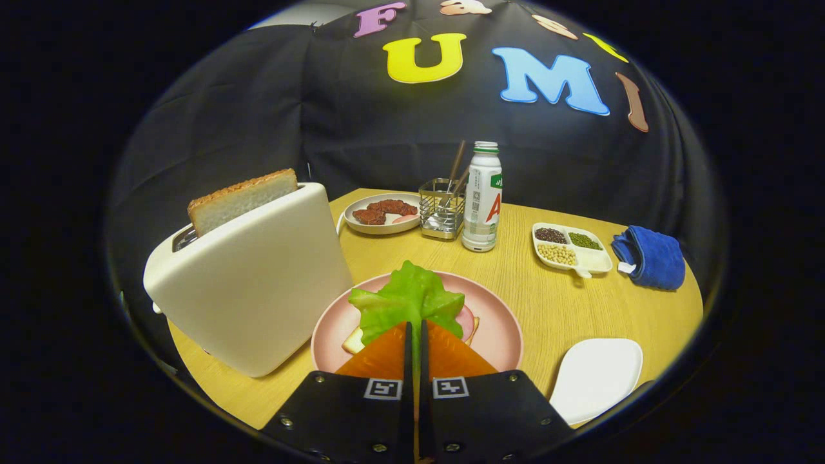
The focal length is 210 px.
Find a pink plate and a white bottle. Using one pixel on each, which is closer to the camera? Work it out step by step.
Pink plate: pixel (499, 322), depth ~ 19.9 cm
White bottle: pixel (483, 200), depth ~ 30.9 cm
Comparison: 19.9 < 30.9
Closer to the camera: pink plate
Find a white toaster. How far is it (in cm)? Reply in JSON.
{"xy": [257, 283], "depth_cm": 13.5}
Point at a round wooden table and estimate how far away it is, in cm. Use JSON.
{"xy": [553, 303], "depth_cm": 23.7}
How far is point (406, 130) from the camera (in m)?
0.62
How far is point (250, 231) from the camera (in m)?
0.12
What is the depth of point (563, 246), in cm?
32.5
